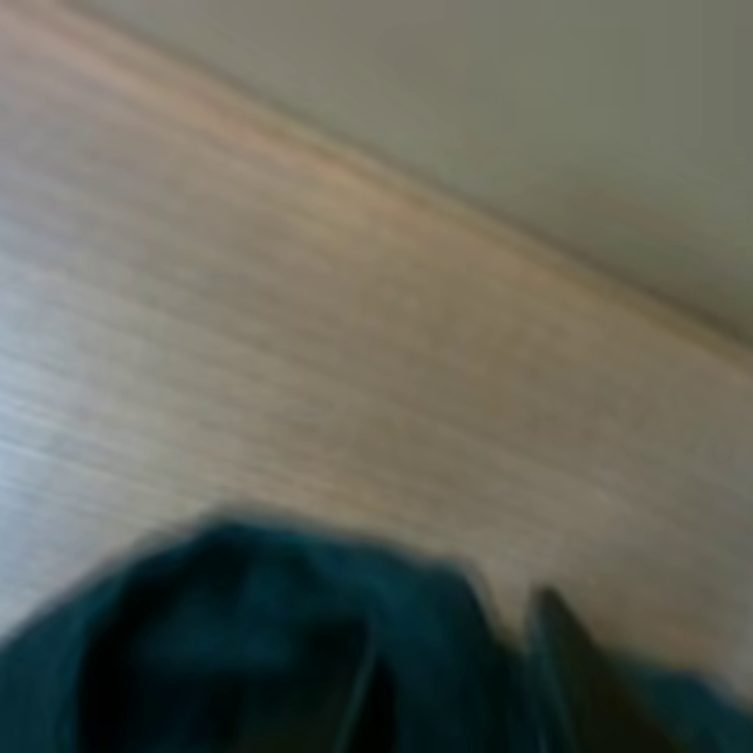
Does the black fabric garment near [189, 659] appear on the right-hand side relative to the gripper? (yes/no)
no
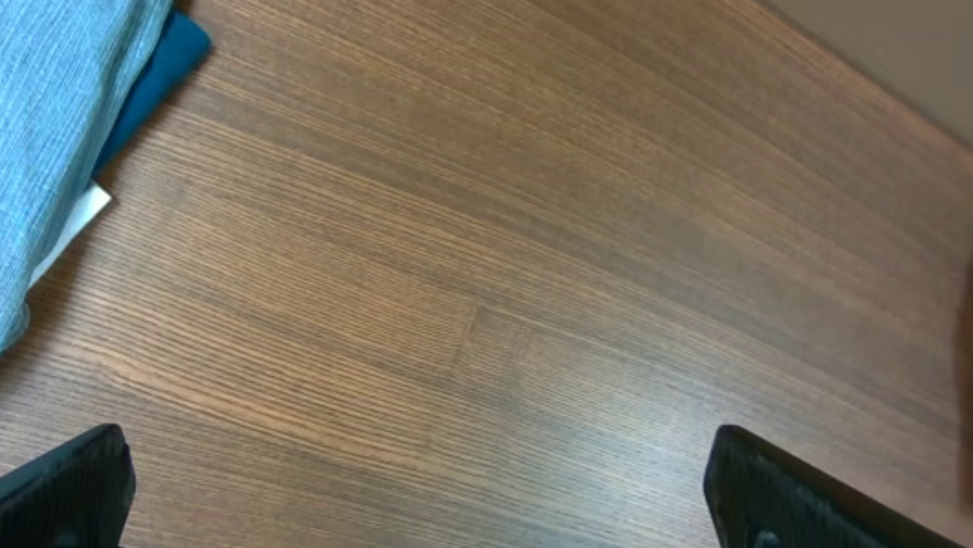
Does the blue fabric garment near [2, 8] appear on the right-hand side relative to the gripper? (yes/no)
no
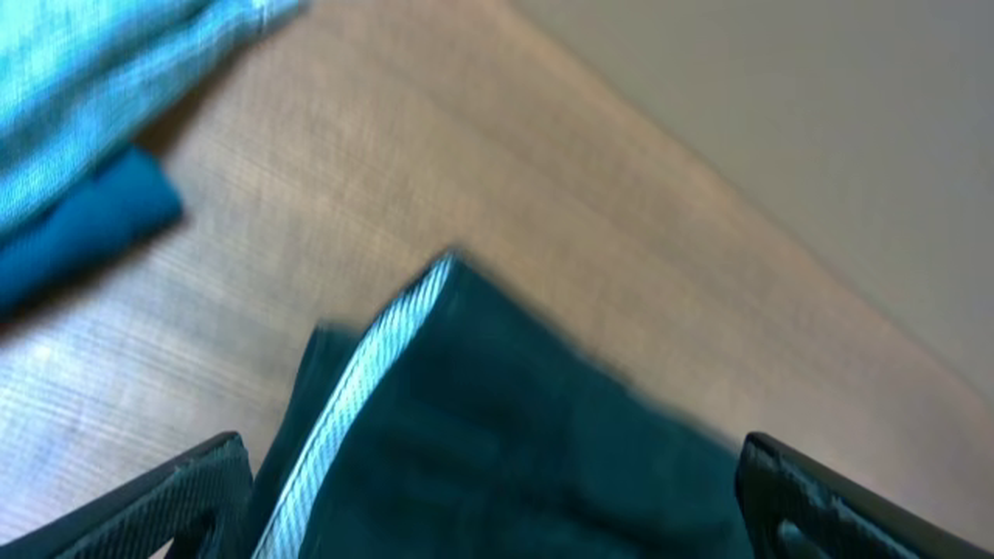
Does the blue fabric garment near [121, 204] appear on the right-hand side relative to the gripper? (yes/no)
no
